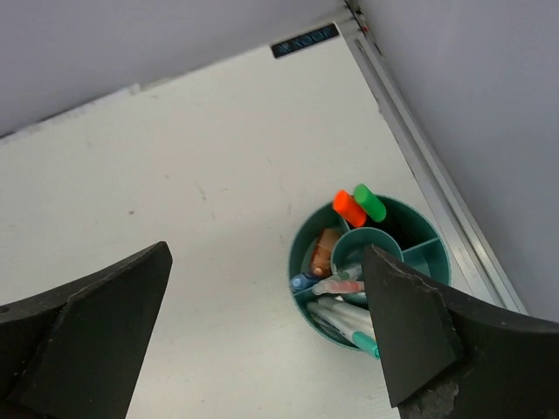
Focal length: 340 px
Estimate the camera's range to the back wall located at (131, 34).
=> around 20.7 in
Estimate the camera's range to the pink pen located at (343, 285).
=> around 10.3 in
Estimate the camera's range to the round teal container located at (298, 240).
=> around 13.8 in
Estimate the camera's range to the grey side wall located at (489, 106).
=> around 13.6 in
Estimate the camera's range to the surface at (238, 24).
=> around 22.2 in
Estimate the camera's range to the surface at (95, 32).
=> around 20.0 in
